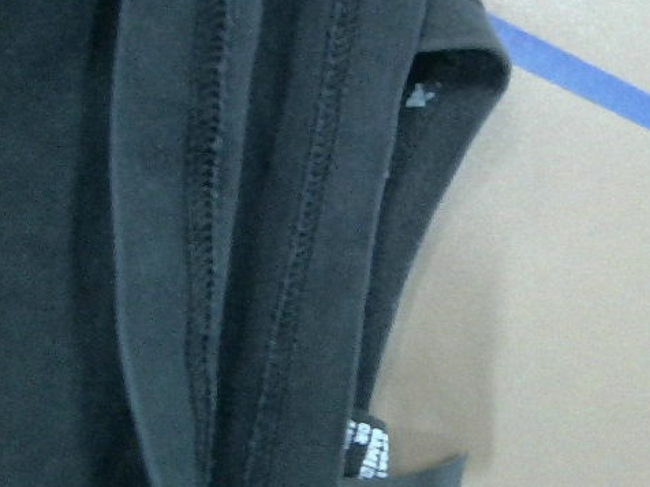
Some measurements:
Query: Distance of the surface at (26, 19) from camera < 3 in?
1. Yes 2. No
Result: 2
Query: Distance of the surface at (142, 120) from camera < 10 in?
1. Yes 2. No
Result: 1
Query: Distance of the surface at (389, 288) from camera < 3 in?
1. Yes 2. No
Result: 2
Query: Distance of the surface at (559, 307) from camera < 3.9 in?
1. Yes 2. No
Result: 2
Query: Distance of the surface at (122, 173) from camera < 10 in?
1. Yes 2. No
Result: 1
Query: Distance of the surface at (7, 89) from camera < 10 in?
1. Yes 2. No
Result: 1
